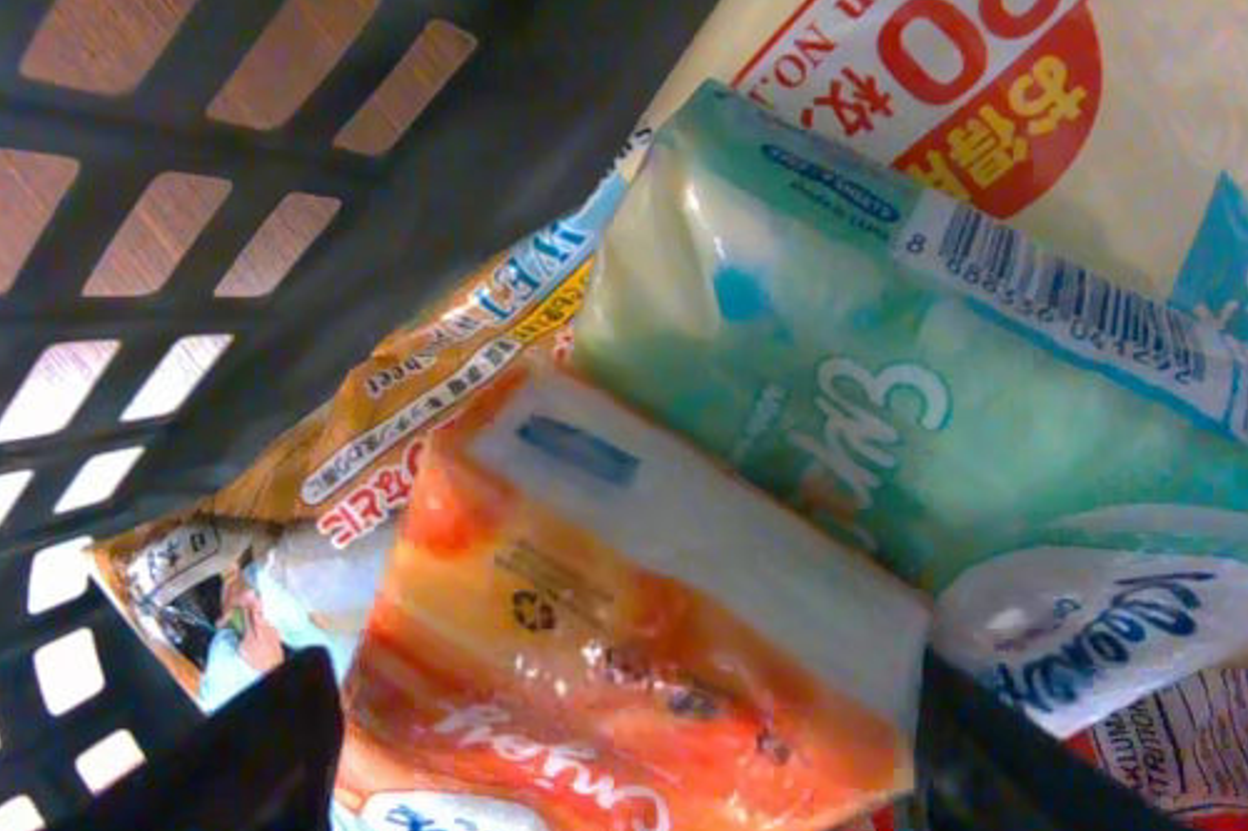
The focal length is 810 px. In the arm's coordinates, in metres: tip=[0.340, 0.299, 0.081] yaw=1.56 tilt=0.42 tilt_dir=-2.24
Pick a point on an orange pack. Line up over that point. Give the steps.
Orange pack: pixel (640, 602)
Where the gripper would land: (608, 687)
Error right in the picture ≈ 0.009 m
Error up in the picture ≈ 0.019 m
Picture right, in the arm's axes = (cos(yaw), sin(yaw)) = (cos(1.56), sin(1.56)) = (0.011, 1.000)
Picture up, in the arm's axes = (-sin(yaw), cos(yaw)) = (-1.000, 0.011)
Move = error right × picture right + error up × picture up = 0.009 × (0.011, 1.000) + 0.019 × (-1.000, 0.011) = (-0.019, 0.009) m
Target = tip + move = (0.340, 0.299) + (-0.019, 0.009) = (0.321, 0.308) m
Length of the move = √((-0.019)² + 0.009²) = 0.021 m
Already lined up (within 0.02 m)? 0.021 ≥ 0.02, so no
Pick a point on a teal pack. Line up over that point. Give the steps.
Teal pack: pixel (942, 425)
Where the gripper would land: (608, 687)
Error right in the picture ≈ 0.034 m
Error up in the picture ≈ 0.034 m
Picture right, in the arm's axes = (cos(yaw), sin(yaw)) = (cos(1.56), sin(1.56)) = (0.011, 1.000)
Picture up, in the arm's axes = (-sin(yaw), cos(yaw)) = (-1.000, 0.011)
Move = error right × picture right + error up × picture up = 0.034 × (0.011, 1.000) + 0.034 × (-1.000, 0.011) = (-0.034, 0.034) m
Target = tip + move = (0.340, 0.299) + (-0.034, 0.034) = (0.306, 0.333) m
Length of the move = √((-0.034)² + 0.034²) = 0.048 m
Already lined up (within 0.02 m)? 0.048 ≥ 0.02, so no
